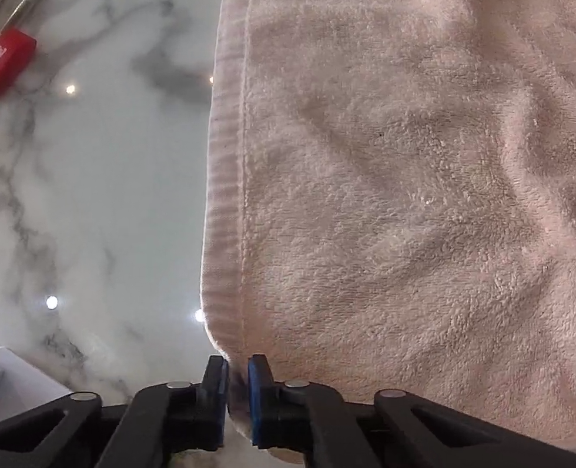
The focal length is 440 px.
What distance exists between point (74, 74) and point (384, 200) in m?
0.18

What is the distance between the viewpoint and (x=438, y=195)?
0.18 meters

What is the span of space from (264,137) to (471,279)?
10.9 cm

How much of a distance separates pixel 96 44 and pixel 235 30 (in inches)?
3.33

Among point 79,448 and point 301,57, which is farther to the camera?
point 301,57

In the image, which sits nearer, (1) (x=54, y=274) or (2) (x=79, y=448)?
(2) (x=79, y=448)

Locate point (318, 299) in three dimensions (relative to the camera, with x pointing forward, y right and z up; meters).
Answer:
(0.174, 0.012, -0.026)

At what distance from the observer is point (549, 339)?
0.17m

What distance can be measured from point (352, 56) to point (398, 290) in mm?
115

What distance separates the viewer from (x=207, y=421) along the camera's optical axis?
3.72 inches

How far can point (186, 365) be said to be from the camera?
0.585ft

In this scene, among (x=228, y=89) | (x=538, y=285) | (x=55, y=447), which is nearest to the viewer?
(x=55, y=447)

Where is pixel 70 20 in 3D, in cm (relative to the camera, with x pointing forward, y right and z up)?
(23.0, -13.3, 13.8)

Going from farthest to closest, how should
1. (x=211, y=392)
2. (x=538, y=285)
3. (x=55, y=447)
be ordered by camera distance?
(x=538, y=285) > (x=211, y=392) > (x=55, y=447)

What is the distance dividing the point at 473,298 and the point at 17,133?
0.25 m

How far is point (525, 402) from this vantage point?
16.0 cm

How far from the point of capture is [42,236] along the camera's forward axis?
0.20 meters

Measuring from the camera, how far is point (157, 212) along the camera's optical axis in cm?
19.6

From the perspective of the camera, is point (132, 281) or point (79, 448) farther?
point (132, 281)

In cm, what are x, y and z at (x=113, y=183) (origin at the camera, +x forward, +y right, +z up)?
(20.0, -8.4, 2.5)

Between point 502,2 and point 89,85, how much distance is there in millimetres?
249

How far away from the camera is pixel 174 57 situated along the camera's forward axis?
0.22 m

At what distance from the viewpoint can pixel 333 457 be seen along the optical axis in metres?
0.07
